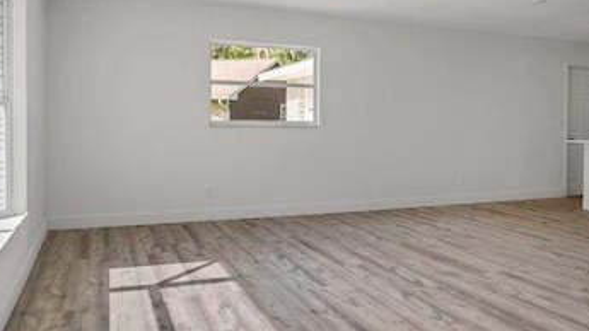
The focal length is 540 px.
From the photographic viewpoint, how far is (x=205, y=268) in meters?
4.23

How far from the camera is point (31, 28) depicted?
4100 millimetres

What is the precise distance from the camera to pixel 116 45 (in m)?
5.71

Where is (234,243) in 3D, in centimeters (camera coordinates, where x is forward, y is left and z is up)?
(507, 53, -70)

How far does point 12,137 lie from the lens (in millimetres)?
3861

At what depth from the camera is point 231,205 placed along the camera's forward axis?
6.27 metres

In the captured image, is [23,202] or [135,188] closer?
[23,202]

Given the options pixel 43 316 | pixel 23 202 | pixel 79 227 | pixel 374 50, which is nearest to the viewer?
pixel 43 316

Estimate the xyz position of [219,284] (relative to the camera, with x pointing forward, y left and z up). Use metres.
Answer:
(3.83, 0.51, -0.80)

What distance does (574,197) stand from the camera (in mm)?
8085

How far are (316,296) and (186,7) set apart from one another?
12.3 ft

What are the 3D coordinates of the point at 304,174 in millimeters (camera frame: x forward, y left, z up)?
(6624, -136, -102)

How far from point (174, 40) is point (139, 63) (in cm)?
46

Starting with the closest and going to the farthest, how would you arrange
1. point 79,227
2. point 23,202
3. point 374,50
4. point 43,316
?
point 43,316 < point 23,202 < point 79,227 < point 374,50

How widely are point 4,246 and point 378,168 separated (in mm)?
4788

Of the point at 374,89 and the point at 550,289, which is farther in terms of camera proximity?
the point at 374,89

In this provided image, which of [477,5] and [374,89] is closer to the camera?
[477,5]

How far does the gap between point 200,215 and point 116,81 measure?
5.59 feet

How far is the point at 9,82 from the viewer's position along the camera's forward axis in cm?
382

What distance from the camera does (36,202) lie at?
4.60m

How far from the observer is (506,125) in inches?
301

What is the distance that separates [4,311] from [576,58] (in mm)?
8063

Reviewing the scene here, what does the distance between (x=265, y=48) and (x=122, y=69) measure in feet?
5.35
